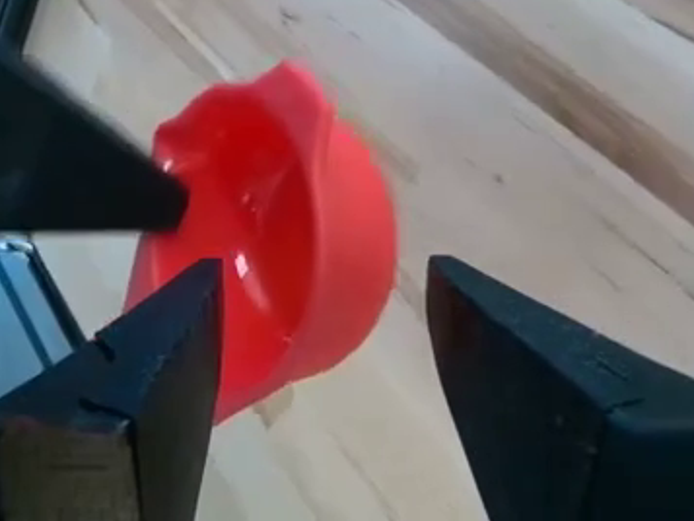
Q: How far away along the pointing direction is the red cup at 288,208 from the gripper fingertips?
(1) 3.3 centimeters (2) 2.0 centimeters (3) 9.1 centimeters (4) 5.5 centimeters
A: (1) 3.3 centimeters
